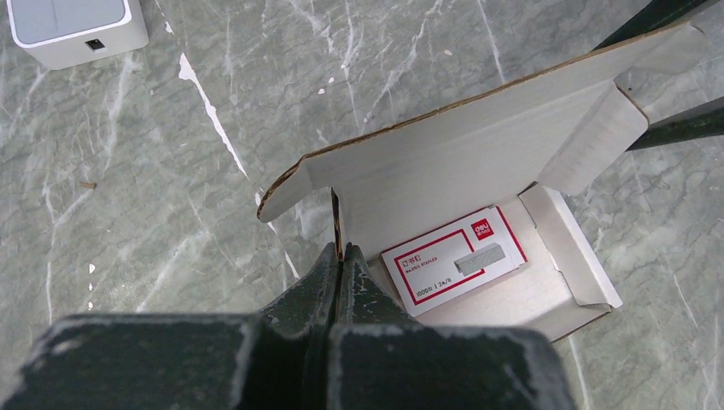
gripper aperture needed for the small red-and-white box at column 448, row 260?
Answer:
3.6 centimeters.
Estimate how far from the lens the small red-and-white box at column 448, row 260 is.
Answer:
20.0 centimeters.
